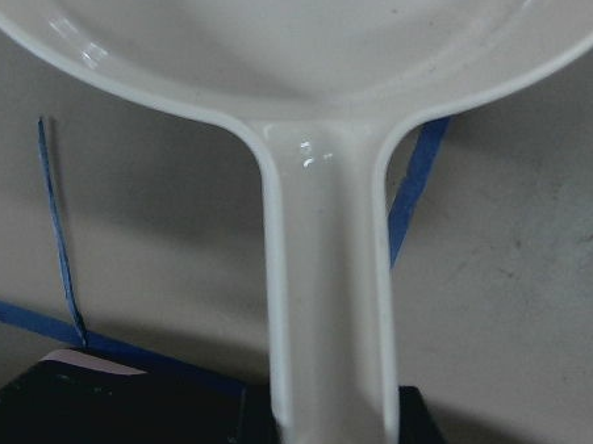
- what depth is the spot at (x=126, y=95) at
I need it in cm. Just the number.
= 17.1
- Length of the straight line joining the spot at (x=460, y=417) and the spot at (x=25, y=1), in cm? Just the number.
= 24.9
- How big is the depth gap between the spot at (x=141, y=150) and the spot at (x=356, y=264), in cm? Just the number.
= 11.6
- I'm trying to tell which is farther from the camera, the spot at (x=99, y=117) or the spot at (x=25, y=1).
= spot at (x=99, y=117)
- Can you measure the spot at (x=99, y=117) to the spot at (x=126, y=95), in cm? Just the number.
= 10.0
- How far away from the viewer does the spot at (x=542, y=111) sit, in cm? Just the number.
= 26.0
